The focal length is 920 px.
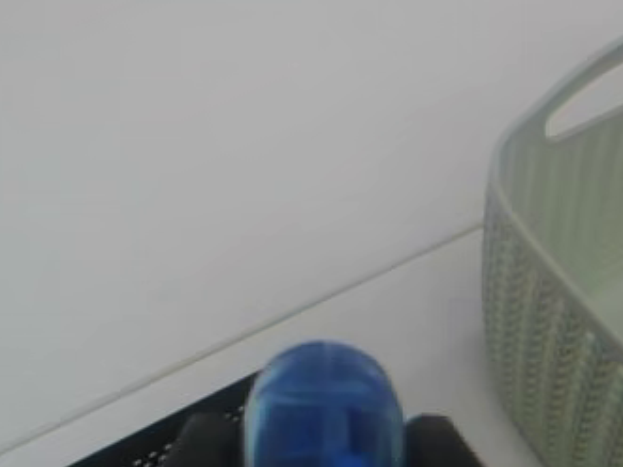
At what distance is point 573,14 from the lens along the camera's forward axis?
1.500ft

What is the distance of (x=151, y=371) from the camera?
1.009ft

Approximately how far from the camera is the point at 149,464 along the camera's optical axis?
0.569 feet

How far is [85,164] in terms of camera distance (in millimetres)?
376

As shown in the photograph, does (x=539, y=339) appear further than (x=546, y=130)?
No

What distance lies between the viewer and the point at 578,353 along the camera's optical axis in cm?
22.3

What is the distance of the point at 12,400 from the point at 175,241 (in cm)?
8.4

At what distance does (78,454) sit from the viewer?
0.939 feet

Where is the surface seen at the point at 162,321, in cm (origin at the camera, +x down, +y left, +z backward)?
(3.1, 5.2, -32.2)

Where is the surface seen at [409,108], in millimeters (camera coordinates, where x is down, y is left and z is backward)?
(-55, -43, -406)

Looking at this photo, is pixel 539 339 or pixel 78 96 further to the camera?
pixel 78 96

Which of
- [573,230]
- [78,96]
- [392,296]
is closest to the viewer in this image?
[573,230]

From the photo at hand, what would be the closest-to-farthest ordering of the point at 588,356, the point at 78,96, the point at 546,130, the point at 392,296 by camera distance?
the point at 588,356 → the point at 546,130 → the point at 392,296 → the point at 78,96

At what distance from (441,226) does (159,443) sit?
0.20 meters

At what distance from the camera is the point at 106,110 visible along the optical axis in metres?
0.40

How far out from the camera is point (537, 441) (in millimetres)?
276

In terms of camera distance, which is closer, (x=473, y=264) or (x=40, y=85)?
(x=473, y=264)

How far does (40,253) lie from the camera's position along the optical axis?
1.124 feet

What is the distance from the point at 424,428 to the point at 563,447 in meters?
0.15

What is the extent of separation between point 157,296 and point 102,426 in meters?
0.05

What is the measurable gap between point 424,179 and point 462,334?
0.256 ft

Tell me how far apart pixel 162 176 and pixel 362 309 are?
0.338ft

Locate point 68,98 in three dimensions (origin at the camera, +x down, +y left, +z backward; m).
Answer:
(-0.059, 0.106, -0.404)
